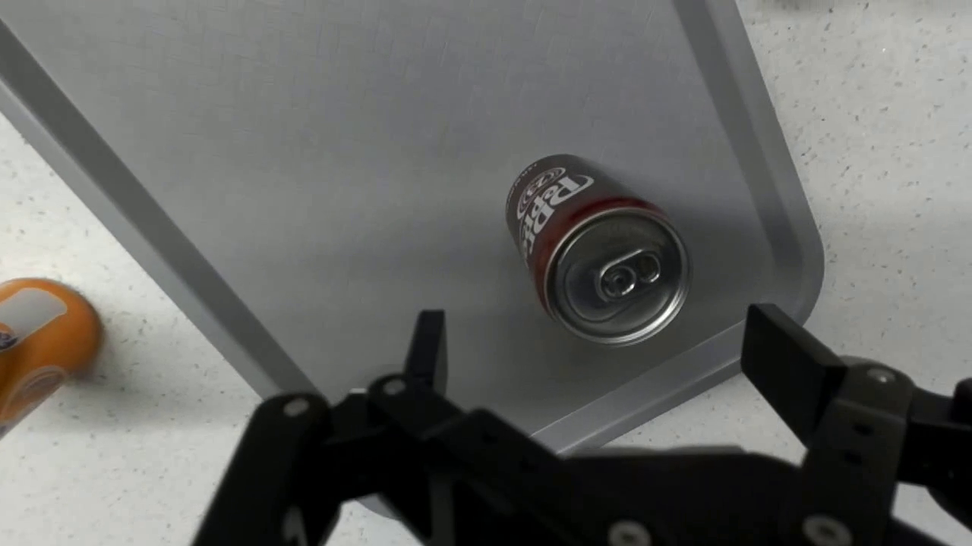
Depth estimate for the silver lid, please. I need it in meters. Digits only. 0.197
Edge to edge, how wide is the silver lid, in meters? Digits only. 0.051
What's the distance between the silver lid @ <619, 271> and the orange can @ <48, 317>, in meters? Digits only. 0.267
